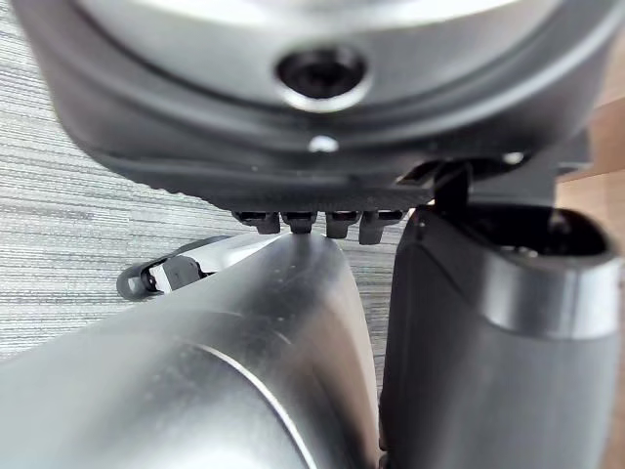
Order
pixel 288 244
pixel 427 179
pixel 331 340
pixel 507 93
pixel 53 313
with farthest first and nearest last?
pixel 53 313 > pixel 288 244 > pixel 331 340 > pixel 427 179 > pixel 507 93

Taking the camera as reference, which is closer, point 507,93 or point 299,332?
point 507,93

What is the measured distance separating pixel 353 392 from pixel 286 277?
0.150ft

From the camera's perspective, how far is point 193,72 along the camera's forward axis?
0.131ft

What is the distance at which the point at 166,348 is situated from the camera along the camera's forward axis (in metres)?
0.053

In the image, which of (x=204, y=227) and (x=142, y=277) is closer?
(x=142, y=277)

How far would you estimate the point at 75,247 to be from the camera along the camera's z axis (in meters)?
0.437

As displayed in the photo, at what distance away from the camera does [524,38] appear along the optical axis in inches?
1.40

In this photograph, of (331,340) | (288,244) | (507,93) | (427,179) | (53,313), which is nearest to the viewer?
(507,93)

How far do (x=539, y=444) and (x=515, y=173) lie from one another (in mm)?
41

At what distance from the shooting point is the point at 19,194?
1.327 ft

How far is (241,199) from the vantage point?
0.256ft

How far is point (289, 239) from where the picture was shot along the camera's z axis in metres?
0.164

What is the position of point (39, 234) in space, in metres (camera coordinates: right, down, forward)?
(-0.413, -0.023, 0.416)

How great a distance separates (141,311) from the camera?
66 millimetres

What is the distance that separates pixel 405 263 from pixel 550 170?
0.031 m

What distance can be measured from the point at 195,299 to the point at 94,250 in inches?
19.38

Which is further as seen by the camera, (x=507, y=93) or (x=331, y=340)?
(x=331, y=340)

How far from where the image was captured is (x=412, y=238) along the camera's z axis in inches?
2.54

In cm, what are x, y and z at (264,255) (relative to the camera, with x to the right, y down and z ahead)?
(-2.7, 0.2, 12.7)

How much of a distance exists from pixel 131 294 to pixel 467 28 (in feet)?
1.734

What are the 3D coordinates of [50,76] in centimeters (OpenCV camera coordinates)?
(-4.3, -2.7, 4.4)

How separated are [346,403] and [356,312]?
0.060 metres
